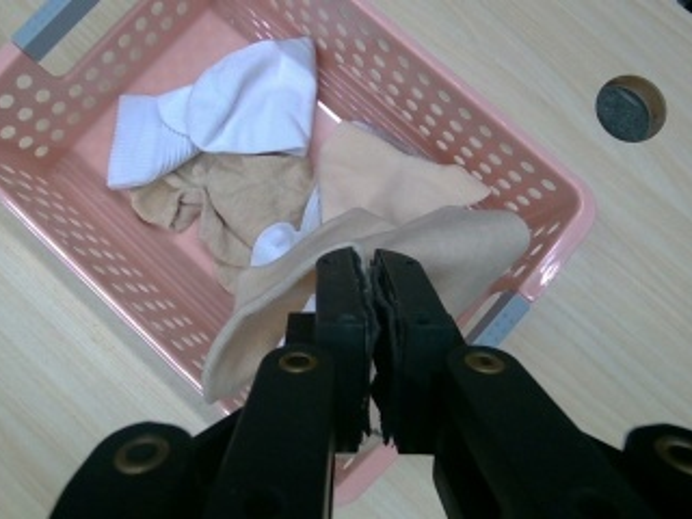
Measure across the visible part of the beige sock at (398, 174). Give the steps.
Real span ≈ 9.5 cm
Opposite edges: (316, 169), (473, 179)
Span in the image = √((473 − 316)² + (179 − 169)²) = 157 px
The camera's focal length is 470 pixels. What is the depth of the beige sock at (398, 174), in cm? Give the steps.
Depth = focal length × real span ÷ span in the image = 470 × 9.5 ÷ 157 = 28.4 cm
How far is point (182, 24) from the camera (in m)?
0.333
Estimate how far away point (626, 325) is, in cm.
31.8
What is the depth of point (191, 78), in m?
0.337
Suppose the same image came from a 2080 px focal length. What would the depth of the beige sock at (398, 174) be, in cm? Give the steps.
Depth = focal length × real span ÷ span in the image = 2080 × 9.5 ÷ 157 = 125.9 cm
